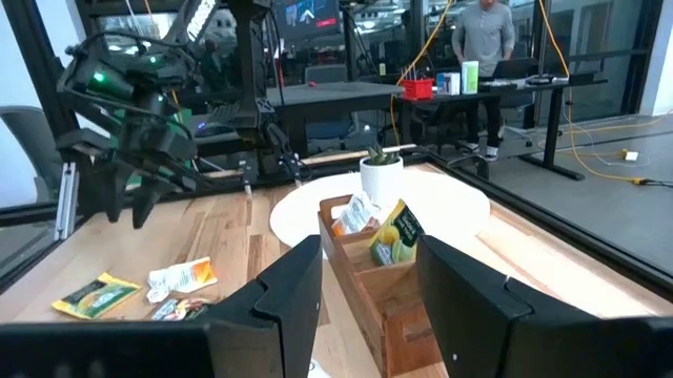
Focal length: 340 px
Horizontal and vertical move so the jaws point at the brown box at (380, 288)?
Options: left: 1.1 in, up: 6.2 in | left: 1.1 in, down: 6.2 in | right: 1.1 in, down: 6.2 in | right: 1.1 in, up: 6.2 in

right: 1.1 in, down: 6.2 in

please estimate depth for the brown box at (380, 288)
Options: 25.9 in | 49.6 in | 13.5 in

13.5 in

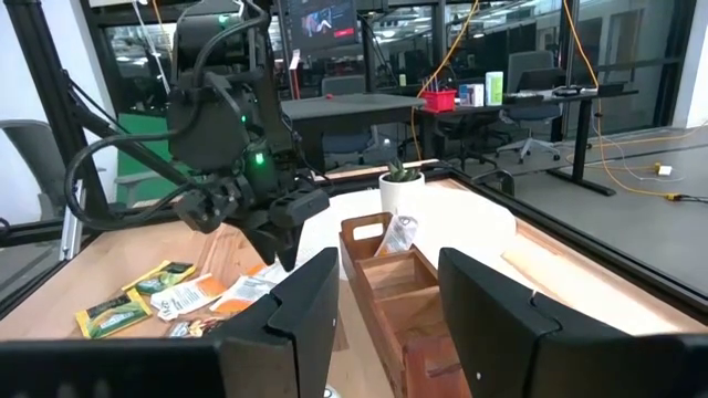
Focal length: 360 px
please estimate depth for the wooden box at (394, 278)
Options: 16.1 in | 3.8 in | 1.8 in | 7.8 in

16.1 in

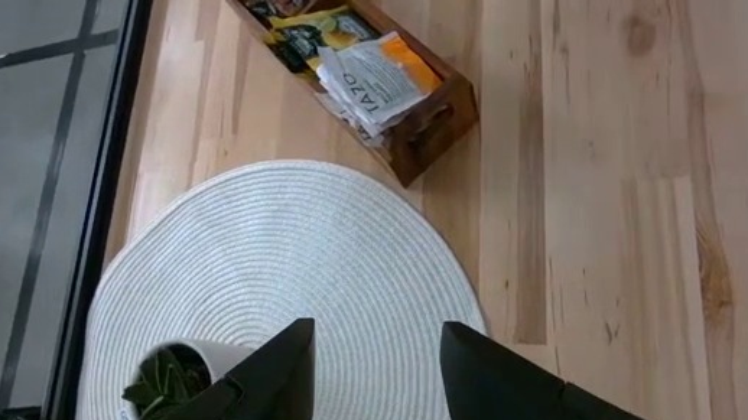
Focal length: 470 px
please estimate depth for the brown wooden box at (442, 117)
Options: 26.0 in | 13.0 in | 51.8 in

13.0 in

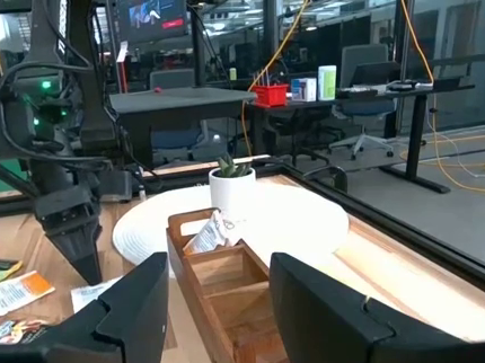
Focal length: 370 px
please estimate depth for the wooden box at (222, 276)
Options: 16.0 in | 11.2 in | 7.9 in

16.0 in

